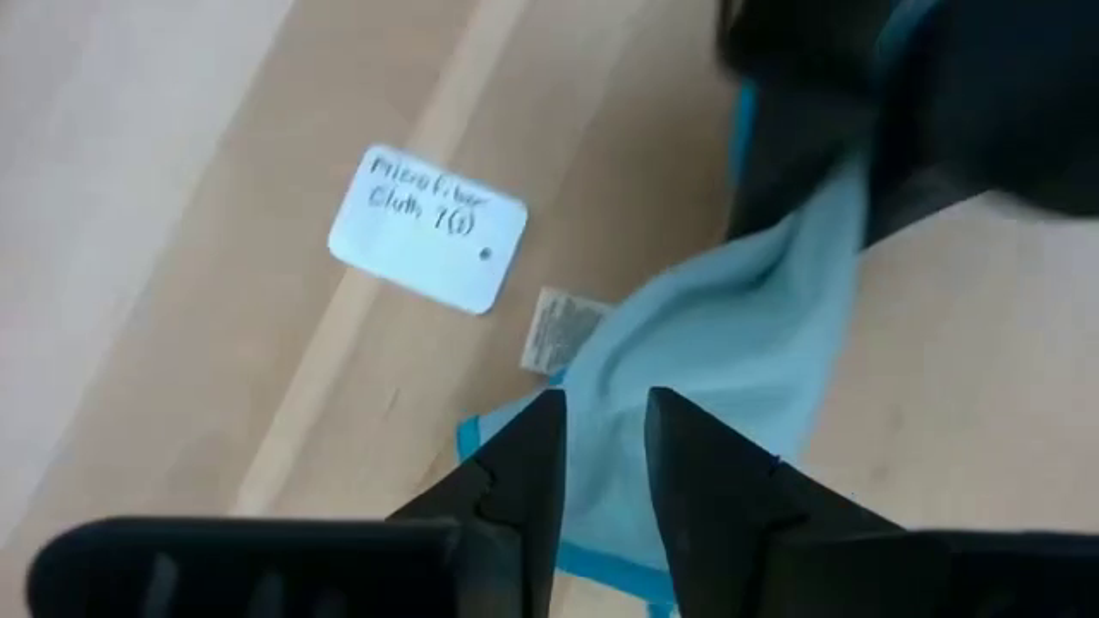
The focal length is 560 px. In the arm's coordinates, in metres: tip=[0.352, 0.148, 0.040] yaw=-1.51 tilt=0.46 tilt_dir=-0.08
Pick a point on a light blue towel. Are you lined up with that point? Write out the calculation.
Light blue towel: at (722, 359)
Going straight down, the gripper lands at: (582, 401)
Gap right in the image ≈ 0.038 m
Gap up in the image ≈ 0.012 m
Image right, in the arm's axes = (cos(yaw), sin(yaw)) = (cos(-1.51), sin(-1.51)) = (0.061, -0.998)
Image up, in the arm's axes = (-sin(yaw), cos(yaw)) = (0.998, 0.061)
Move = gap right * image right + gap up * image up = 0.038 * (0.061, -0.998) + 0.012 * (0.998, 0.061) = (0.014, -0.037) m
Target = tip + move = (0.352, 0.148) + (0.014, -0.037) = (0.366, 0.111) m
Length of the move = sqrt(0.014^2 + (-0.037)^2) = 0.040 m
Lined up (within 0.02 m)? 0.040 >= 0.02, so no
